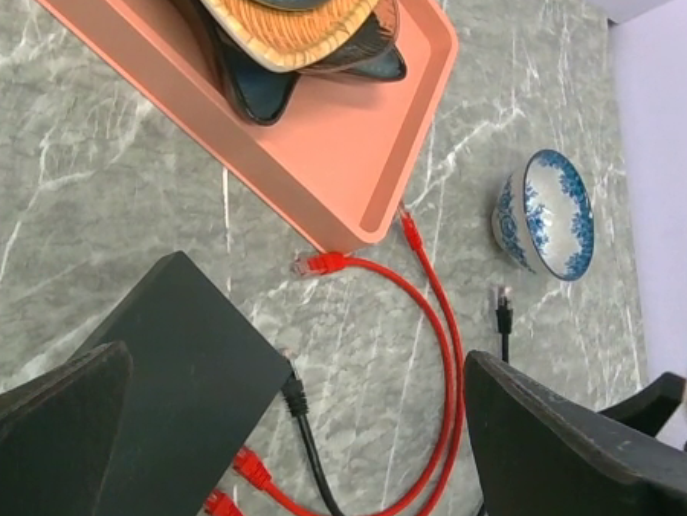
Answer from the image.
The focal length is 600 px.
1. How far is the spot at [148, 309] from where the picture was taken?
The spot at [148, 309] sits 30.2 centimetres from the camera.
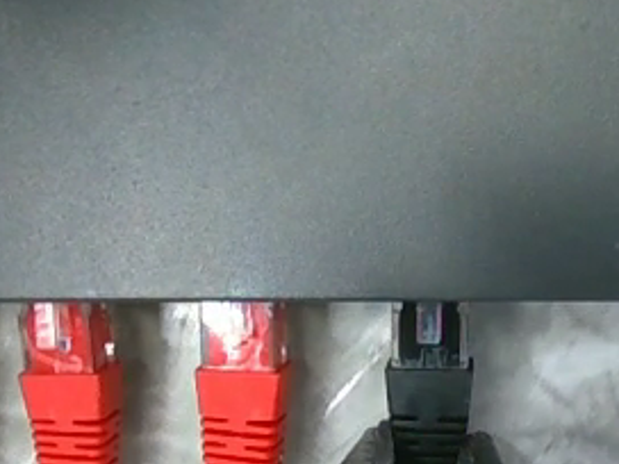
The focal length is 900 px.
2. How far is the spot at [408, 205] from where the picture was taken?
The spot at [408, 205] sits 12.3 centimetres from the camera.
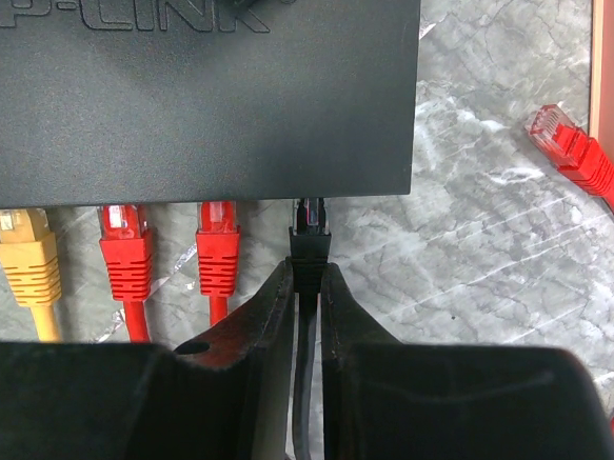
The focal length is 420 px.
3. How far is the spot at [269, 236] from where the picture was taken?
The spot at [269, 236] sits 14.8 centimetres from the camera.
